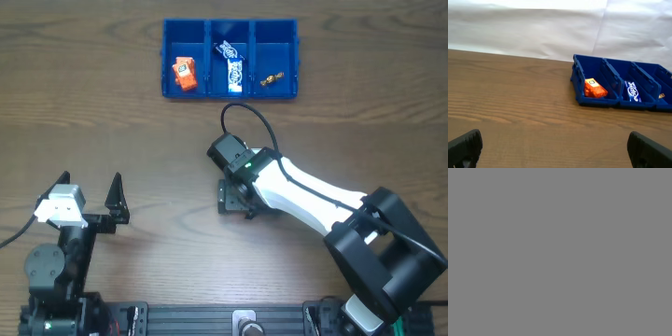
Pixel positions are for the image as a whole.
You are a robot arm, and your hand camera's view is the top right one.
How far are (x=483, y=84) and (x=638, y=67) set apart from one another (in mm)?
455

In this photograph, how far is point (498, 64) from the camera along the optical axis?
1.696ft

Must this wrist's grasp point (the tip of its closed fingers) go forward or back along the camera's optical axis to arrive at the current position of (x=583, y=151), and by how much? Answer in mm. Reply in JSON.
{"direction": "forward", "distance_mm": 188}

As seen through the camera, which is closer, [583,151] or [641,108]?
[583,151]

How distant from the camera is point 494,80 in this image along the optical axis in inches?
17.04

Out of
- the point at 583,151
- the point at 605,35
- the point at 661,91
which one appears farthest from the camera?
the point at 605,35

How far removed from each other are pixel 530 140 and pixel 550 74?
27.4 cm

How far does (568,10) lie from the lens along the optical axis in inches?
20.69

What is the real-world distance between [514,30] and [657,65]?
50.7cm

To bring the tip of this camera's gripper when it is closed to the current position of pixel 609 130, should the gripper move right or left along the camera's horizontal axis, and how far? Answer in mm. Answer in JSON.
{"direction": "right", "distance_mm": 115}

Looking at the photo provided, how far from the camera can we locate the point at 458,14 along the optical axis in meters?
0.501

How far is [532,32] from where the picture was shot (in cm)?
55.5

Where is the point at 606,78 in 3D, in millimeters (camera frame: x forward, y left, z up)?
(445, -134, 17)

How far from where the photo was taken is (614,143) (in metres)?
0.313

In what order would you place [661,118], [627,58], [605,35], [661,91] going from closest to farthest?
[661,118]
[661,91]
[605,35]
[627,58]

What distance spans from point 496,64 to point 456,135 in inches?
11.85

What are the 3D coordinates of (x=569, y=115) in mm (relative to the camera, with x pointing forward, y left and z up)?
(361, -22, -75)

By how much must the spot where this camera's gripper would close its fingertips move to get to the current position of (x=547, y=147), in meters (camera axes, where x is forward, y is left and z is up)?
(0.182, 0.018, -0.081)

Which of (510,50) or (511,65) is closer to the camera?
(511,65)

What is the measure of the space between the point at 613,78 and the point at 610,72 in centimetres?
2.1

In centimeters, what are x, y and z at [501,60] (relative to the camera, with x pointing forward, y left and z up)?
(54.5, 21.6, 8.7)

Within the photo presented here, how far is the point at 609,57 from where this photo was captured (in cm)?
63.6

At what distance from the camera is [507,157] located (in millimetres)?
248

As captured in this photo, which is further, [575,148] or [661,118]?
[661,118]

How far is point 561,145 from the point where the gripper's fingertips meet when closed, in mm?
207

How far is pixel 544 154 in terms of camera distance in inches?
10.45

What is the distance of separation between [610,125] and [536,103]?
0.184m
